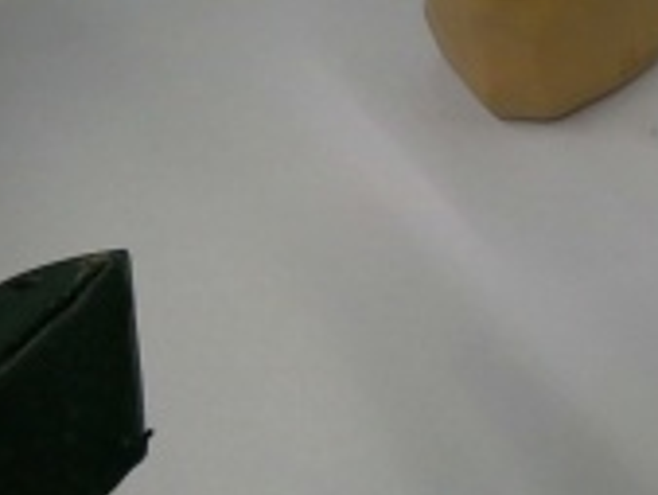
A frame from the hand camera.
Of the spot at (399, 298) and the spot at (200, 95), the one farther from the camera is the spot at (200, 95).
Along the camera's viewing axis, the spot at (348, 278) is 266 mm out.
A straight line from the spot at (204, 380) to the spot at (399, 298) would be 62 mm long.
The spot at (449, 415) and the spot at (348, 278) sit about 56 mm from each other.
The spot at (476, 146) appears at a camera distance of 280 mm.
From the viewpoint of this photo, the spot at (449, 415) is 233 mm away.
